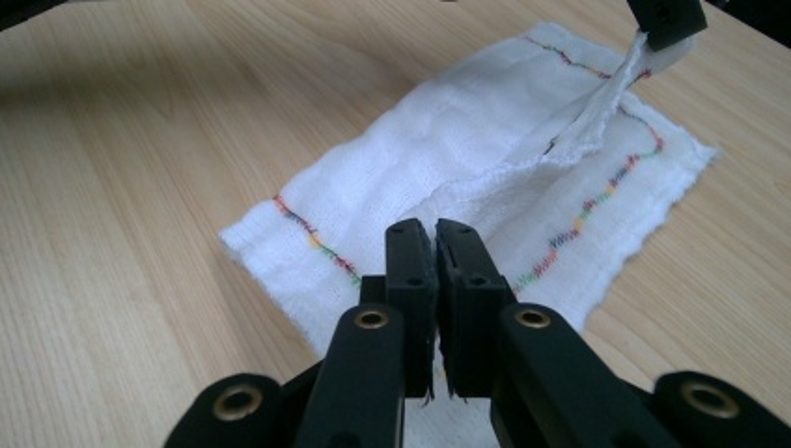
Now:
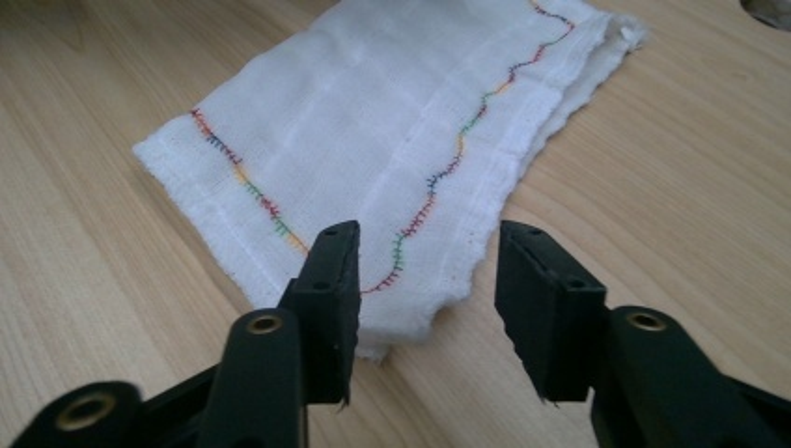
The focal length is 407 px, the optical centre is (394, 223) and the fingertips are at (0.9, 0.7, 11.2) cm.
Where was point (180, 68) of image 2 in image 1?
[263, 145]
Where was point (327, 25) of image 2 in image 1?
[402, 107]
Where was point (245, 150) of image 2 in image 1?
[320, 220]
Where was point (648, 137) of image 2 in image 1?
[724, 266]
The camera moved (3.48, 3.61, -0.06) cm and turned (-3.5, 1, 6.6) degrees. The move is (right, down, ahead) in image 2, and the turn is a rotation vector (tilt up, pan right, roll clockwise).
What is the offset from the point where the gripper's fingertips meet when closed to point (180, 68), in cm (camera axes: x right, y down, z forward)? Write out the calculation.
Match in image 1: (263, 145)
Lens distortion: small
With the camera's turn undone = (263, 145) rotated by (3.5, -1, -6.6) degrees = (244, 135)
Shift in y = 135 − 68 = 67 px
Pixels from centre = 135 − 223 = -88 px
Depth = (focal length × move down − pixels from centre × move ahead) / shift = (407 × 3.61 − (-88) × (-0.06)) / 67 = (1469.27 − 5.28) / 67 = 1463.99 / 67 = 21.9 cm
Right of the camera ≈ -11.7 cm
Down from the camera ≈ -8.4 cm
From the fingertips = (right, down, depth) − fingertips = (-11.7, -8.4, 21.9) − (0.9, 0.7, 11.2) = (-12.6, -9.1, 10.7) cm
Between the fingers? no
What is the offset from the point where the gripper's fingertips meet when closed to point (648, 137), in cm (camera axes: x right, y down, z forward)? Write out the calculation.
Match in image 1: (724, 266)
Lens distortion: small
With the camera's turn undone = (724, 266) rotated by (3.5, -1, -6.6) degrees = (713, 203)
Shift in y = 203 − 137 = 66 px
Pixels from centre = 203 − 223 = -20 px
Depth = (focal length × move down − pixels from centre × move ahead) / shift = (407 × 3.61 − (-20) × (-0.06)) / 66 = (1469.27 − 1.2) / 66 = 1468.07 / 66 = 22.2 cm
Right of the camera = (x − centre x) × depth / focal length = (648 − 394) × 22.2 / 407 = 13.9 cm
Down from the camera = (y − centre y) × depth / focal length = (137 − 223) × 22.2 / 407 = -4.7 cm
From the fingertips = (right, down, depth) − fingertips = (13.9, -4.7, 22.2) − (0.9, 0.7, 11.2) = (13.0, -5.4, 11.0) cm
Between the fingers? no
